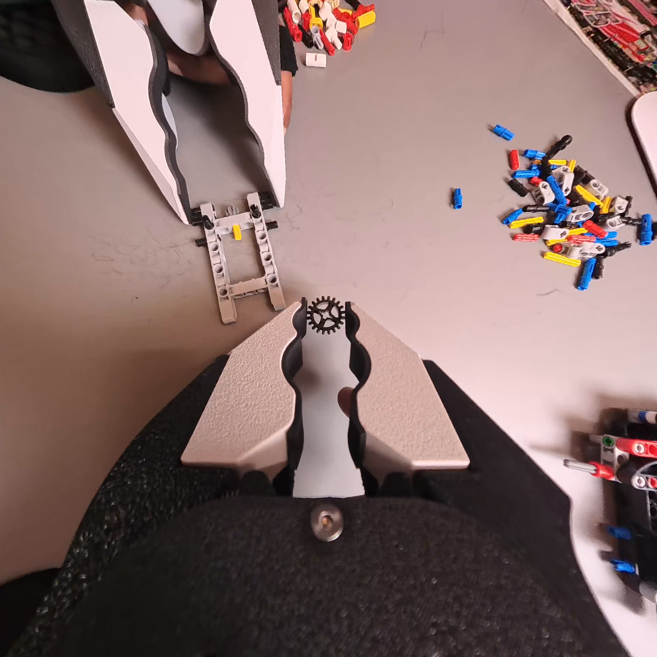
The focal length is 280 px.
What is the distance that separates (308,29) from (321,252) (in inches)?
8.01

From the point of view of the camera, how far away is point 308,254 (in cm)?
19.2

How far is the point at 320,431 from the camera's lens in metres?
0.17

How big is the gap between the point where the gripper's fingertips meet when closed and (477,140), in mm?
188

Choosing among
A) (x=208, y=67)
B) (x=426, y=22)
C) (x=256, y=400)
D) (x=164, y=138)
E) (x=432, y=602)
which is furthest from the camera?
(x=426, y=22)

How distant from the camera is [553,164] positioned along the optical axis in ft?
0.68

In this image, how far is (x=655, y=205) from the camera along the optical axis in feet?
0.68

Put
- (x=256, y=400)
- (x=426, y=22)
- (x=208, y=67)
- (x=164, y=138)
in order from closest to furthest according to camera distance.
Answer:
(x=256, y=400) → (x=164, y=138) → (x=208, y=67) → (x=426, y=22)

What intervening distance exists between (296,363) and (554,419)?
172 millimetres

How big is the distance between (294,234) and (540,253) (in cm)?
17.5

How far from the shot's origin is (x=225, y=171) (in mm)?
204

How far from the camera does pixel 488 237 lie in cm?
19.8

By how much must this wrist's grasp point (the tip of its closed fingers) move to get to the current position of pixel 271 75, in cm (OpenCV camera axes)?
(-3.2, -12.6, 0.1)

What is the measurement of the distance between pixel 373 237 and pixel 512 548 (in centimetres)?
18.1

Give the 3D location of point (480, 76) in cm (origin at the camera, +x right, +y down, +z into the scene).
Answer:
(12.7, -21.1, 23.0)

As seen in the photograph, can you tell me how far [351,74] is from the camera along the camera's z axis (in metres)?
0.23

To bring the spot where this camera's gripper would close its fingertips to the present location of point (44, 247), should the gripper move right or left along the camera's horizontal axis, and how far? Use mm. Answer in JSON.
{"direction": "left", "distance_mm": 192}

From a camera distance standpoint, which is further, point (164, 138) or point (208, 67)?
point (208, 67)

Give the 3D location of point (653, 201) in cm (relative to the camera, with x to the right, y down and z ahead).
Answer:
(24.5, -9.6, 20.8)

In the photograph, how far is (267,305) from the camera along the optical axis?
18.3 cm

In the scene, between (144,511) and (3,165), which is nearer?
(144,511)

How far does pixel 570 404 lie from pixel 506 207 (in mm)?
142

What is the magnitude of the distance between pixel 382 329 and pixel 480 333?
4.26 inches

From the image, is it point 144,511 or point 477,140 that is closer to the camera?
point 144,511

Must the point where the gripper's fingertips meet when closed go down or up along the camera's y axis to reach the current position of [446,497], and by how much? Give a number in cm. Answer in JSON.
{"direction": "down", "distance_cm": 4.9}

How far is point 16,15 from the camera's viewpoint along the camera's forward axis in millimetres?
203

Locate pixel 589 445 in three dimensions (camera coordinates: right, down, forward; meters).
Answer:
(0.160, 0.072, 0.169)
